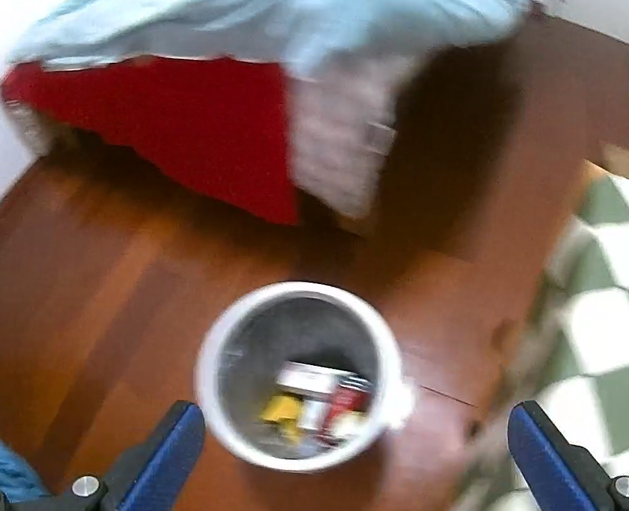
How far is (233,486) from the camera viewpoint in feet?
2.103

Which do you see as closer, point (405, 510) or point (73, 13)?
point (405, 510)

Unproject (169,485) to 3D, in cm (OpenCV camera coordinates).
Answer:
(-3.9, 5.8, 8.4)

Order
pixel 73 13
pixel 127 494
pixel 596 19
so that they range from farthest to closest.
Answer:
1. pixel 596 19
2. pixel 73 13
3. pixel 127 494

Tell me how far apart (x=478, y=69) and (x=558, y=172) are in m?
0.632

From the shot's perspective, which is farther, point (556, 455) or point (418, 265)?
point (418, 265)

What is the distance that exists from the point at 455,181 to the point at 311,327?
63.8 cm

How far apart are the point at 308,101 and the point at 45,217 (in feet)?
3.855

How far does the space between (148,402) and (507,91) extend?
1.514 metres

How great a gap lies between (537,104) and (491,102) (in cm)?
19.0

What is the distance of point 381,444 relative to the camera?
25.70 inches

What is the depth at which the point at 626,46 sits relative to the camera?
1578mm

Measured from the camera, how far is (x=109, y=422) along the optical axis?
750mm

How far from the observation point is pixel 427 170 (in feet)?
3.410

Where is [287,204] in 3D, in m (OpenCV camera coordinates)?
(-0.058, -0.109, 0.827)

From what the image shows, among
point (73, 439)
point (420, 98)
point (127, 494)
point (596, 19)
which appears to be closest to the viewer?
point (127, 494)

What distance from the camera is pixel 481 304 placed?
0.784 metres

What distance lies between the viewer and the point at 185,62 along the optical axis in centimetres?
66.9

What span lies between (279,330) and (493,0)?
787 millimetres

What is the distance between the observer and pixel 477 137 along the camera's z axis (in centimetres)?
110.1

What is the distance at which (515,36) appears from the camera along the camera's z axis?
1568mm

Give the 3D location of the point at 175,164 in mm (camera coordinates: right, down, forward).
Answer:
(-359, -239, 948)

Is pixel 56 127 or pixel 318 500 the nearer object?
pixel 318 500
